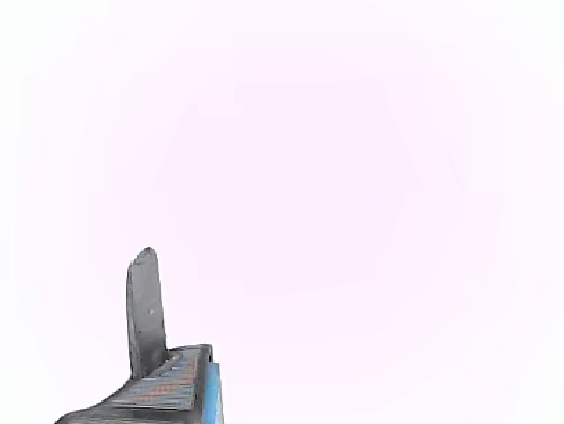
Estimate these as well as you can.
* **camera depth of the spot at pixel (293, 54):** 32.9 centimetres
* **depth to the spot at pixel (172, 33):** 33.5 centimetres
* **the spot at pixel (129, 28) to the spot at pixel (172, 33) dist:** 1.7 centimetres
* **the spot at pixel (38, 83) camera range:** 33.1 centimetres
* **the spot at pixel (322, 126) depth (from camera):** 31.7 centimetres
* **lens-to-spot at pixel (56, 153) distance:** 31.9 centimetres
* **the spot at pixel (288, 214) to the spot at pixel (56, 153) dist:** 8.3 centimetres
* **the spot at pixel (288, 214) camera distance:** 30.5 centimetres
